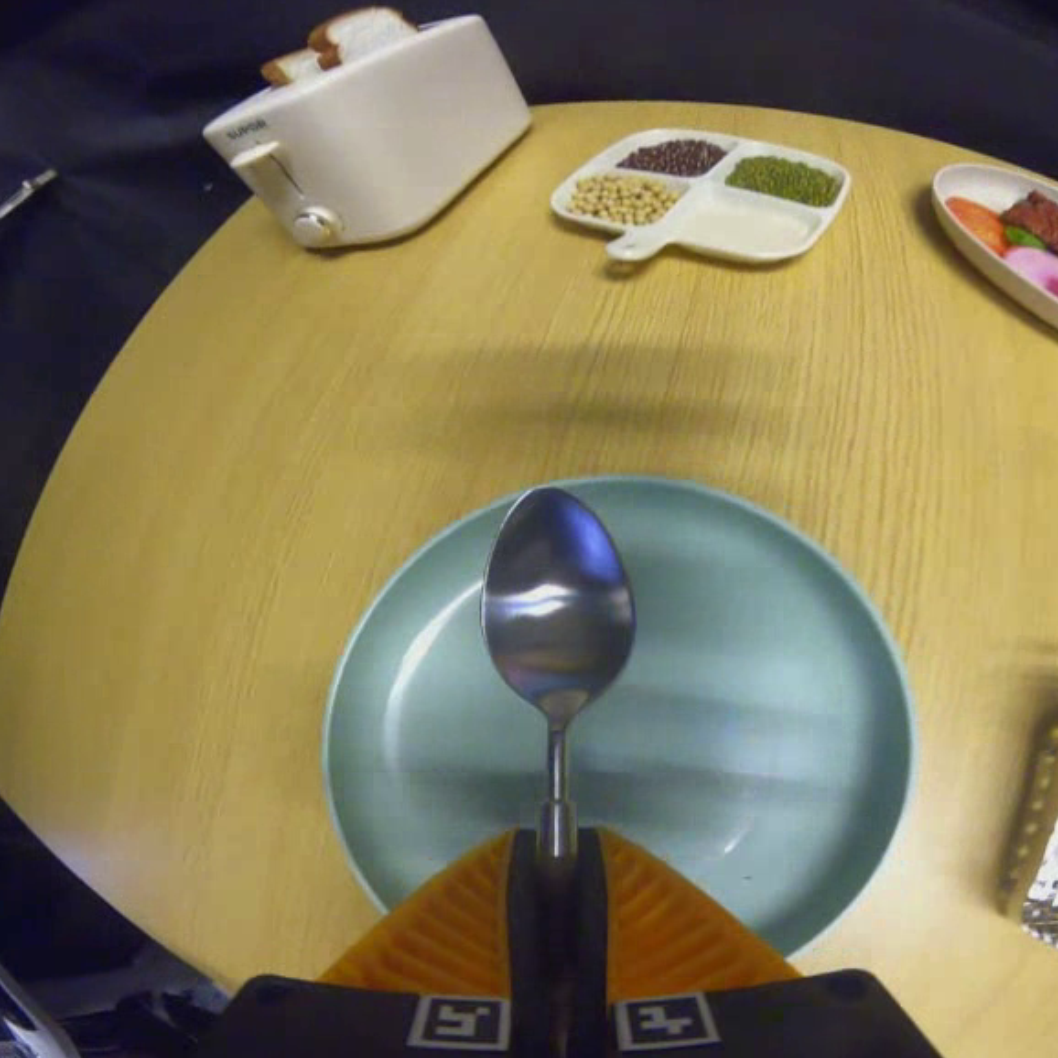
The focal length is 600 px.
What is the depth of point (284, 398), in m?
0.298
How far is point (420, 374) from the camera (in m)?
0.278
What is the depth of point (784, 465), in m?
0.223
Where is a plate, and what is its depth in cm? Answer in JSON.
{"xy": [740, 740], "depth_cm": 19.4}
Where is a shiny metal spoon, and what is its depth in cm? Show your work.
Pixel: (561, 621)
Edges: (509, 686), (629, 653)
Span in the image = √((629 - 509)² + (686 - 653)²) = 124 px
Actual span ≈ 3.1 cm
Depth = focal length · actual span / span in the image = 600 · 3.1 / 124 = 15.0 cm
